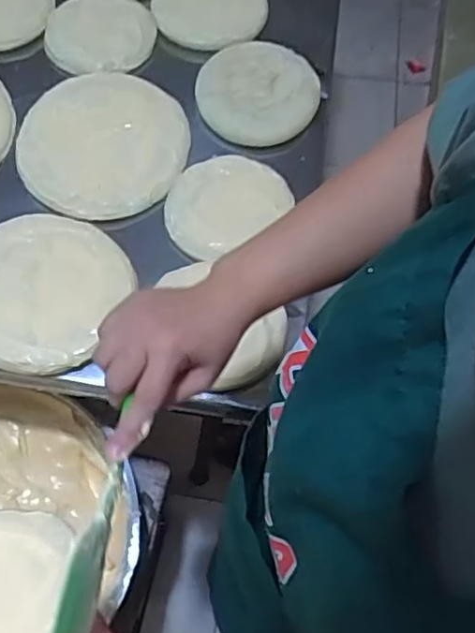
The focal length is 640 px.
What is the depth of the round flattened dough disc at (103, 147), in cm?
77.4
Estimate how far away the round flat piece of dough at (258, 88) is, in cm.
79.8
